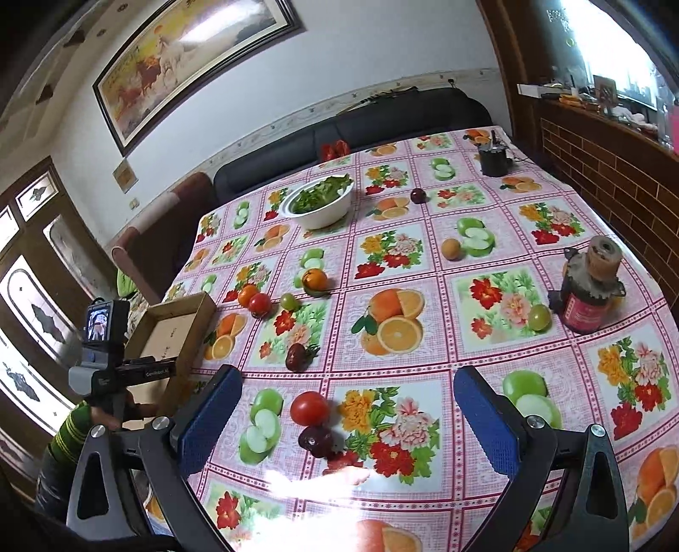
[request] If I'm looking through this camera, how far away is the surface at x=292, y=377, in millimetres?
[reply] 264 millimetres
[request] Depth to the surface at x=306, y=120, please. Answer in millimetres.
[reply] 1463 millimetres
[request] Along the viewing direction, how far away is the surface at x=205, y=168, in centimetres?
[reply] 170.2 centimetres
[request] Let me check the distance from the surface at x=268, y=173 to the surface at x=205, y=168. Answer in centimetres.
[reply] 70.8 centimetres
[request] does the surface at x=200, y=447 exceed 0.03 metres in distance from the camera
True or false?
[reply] True
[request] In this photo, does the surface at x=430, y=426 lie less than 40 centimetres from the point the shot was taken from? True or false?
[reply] True
